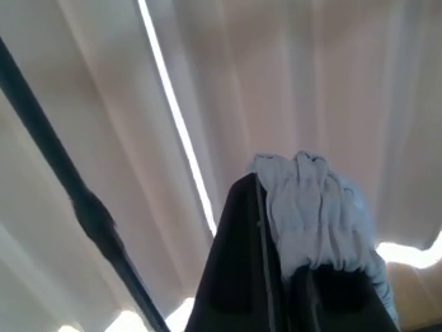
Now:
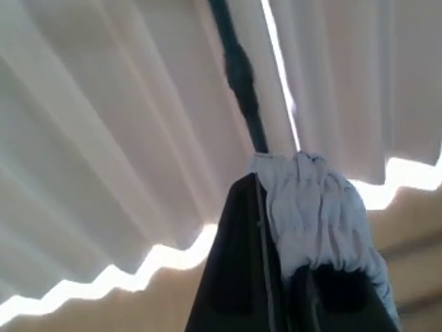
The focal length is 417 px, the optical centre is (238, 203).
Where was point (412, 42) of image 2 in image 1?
[337, 156]
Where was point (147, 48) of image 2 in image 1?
hidden
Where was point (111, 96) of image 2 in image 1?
[3, 181]
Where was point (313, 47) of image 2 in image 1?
[230, 154]
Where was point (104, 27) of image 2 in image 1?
out of view
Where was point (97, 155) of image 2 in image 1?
out of view
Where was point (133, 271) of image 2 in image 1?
out of view
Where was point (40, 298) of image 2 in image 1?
out of view
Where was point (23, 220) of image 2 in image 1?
out of view
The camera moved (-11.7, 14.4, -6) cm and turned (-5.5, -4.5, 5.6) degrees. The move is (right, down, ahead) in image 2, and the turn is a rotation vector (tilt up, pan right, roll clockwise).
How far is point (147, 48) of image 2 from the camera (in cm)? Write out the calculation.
In image 1: hidden, so can't triangulate
Depth: about 78.2 cm
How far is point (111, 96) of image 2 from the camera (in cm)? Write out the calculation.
In image 1: (3, 181)
Lens distortion: small
With the camera's turn undone = (3, 181) rotated by (5.5, 4.5, -5.6) degrees = (40, 163)
Shift in x = 40 - 111 = -71 px
Pixels from centre = 40 - 238 = -198 px
Depth = (focal length * move right - pixels from centre * move ahead) / shift = (417 * (-11.7) - (-198) * (-6)) / (-71) = (-4878.9 - 1188) / (-71) = -6066.9 / (-71) = 85.4 cm
